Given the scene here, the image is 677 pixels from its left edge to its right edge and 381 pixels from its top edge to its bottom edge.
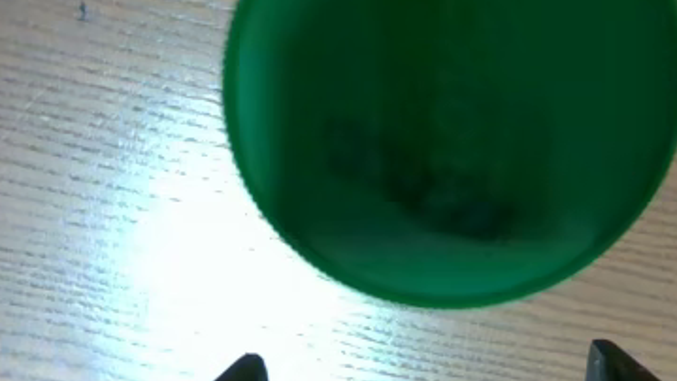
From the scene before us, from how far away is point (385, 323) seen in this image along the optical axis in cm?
19.4

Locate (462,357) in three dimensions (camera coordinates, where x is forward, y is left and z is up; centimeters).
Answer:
(19.7, -4.1, -5.4)

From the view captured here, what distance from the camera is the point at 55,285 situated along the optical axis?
0.644 ft

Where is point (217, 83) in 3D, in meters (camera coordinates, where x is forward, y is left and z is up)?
(0.171, 0.032, 0.029)

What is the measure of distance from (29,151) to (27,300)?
1.90 inches

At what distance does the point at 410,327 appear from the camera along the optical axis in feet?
0.637

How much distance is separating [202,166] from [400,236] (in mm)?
106

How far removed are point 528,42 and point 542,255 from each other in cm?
3.1

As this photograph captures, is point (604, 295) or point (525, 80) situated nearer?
point (525, 80)

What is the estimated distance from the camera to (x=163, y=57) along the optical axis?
0.169 meters

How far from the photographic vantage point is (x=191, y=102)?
0.173 metres

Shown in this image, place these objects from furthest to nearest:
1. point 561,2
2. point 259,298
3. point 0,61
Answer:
1. point 259,298
2. point 0,61
3. point 561,2

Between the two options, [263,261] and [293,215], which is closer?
[293,215]

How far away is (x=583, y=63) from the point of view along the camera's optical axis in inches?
3.04

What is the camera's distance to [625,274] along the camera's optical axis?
183mm

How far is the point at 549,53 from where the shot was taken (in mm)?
77

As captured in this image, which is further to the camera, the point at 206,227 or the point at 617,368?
the point at 206,227

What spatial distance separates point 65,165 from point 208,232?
0.142 feet

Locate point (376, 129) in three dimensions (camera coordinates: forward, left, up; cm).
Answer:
(8.2, -0.5, 0.8)

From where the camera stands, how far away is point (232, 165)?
0.586 ft

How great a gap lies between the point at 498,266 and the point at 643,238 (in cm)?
11.5

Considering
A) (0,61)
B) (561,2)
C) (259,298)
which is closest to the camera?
(561,2)
